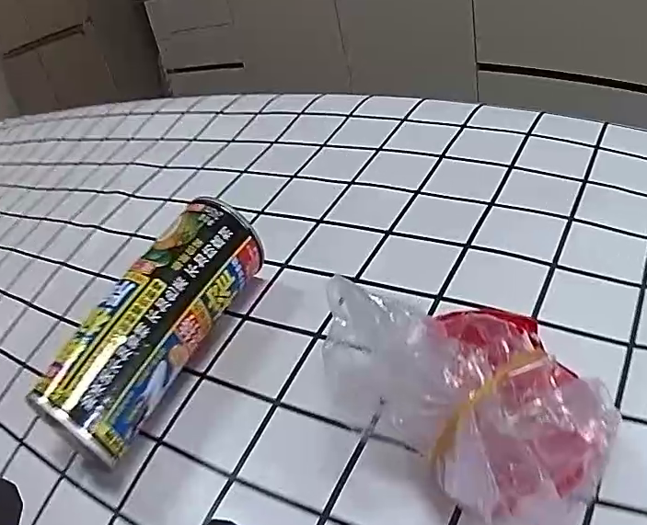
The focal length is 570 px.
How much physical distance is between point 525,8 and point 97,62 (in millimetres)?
1626

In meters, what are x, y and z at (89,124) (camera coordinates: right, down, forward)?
(-0.276, -0.164, 0.604)

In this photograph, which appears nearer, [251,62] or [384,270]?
[384,270]

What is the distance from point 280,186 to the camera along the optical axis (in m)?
0.38

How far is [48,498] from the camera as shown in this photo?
24.0 cm

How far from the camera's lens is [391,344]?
180 mm

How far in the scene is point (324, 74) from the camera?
1831 mm

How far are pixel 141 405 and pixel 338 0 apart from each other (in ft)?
5.36

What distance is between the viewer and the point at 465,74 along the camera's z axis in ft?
5.14

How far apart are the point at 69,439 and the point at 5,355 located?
15.1 cm

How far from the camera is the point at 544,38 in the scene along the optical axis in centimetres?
135.4

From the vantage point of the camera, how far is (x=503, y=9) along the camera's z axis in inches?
53.70

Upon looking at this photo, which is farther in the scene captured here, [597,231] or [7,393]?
[7,393]

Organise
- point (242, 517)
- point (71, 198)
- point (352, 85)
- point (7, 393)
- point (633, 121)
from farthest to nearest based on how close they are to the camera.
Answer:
point (352, 85)
point (633, 121)
point (71, 198)
point (7, 393)
point (242, 517)

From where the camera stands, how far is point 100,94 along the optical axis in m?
2.20

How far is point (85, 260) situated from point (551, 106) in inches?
56.32

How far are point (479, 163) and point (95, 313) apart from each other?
236 mm

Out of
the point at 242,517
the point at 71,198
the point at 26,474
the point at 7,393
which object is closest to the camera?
the point at 242,517

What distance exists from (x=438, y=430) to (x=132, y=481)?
0.489 ft

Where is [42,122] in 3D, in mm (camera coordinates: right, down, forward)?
(-386, -197, 683)

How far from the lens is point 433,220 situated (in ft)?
1.02

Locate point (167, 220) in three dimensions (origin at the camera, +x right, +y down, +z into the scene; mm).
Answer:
(-111, -32, 389)

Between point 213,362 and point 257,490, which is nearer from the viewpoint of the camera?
point 257,490
